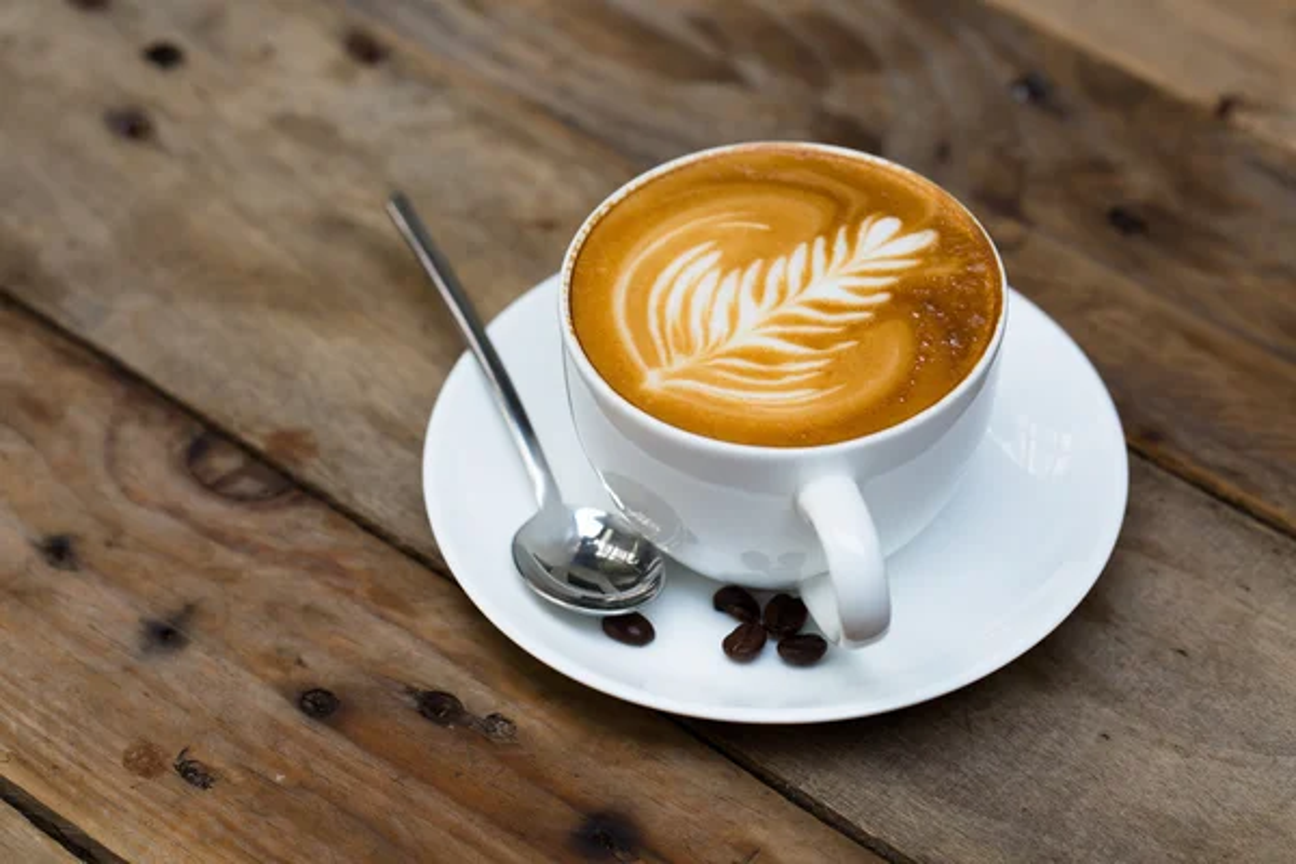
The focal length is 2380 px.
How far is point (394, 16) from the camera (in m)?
0.669
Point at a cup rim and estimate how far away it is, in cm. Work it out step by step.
Location: (767, 448)
Edges: (560, 292), (1001, 340)
Apparent size = sqrt((1001 - 560)^2 + (340 - 292)^2) = 444 px
Real size: about 9.2 cm
Depth = focal length * real size / apparent size = 2380 * 9.2 / 444 = 49.3 cm
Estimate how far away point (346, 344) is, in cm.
58.7
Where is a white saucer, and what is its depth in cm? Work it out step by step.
Location: (936, 577)
Edges: (437, 538), (1111, 538)
Apparent size = 1111 - 437 = 674 px
Real size: about 14.7 cm
Depth = focal length * real size / apparent size = 2380 * 14.7 / 674 = 51.9 cm
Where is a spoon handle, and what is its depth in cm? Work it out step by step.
Location: (476, 344)
Edges: (396, 193), (560, 502)
Apparent size = sqrt((560 - 396)^2 + (502 - 193)^2) = 350 px
Real size: about 8.3 cm
Depth = focal length * real size / apparent size = 2380 * 8.3 / 350 = 56.4 cm
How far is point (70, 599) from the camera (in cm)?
53.1
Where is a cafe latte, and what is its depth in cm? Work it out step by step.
Location: (783, 294)
Edges: (571, 294), (1003, 299)
Apparent size = sqrt((1003 - 571)^2 + (299 - 294)^2) = 432 px
Real size: about 9.2 cm
Depth = focal length * real size / apparent size = 2380 * 9.2 / 432 = 50.7 cm
